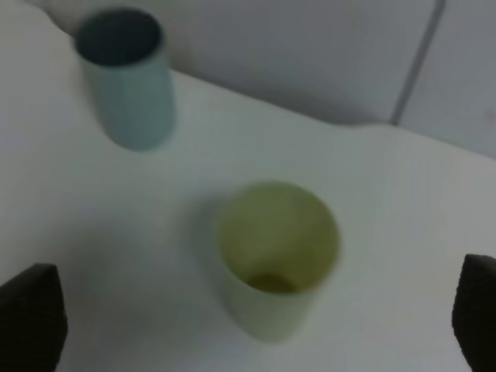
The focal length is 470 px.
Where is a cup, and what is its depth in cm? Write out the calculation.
Position in the image: (119, 43)
Edges: (91, 92), (168, 65)
Apparent span = √((168 - 91)² + (92 - 65)²) = 82 px
Real span ≈ 6.5 cm
Distance from the camera = focal length × real span / apparent span = 470 × 6.5 / 82 = 37.3 cm
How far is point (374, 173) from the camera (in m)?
0.442
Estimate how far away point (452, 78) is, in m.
0.408
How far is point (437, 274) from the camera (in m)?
0.381
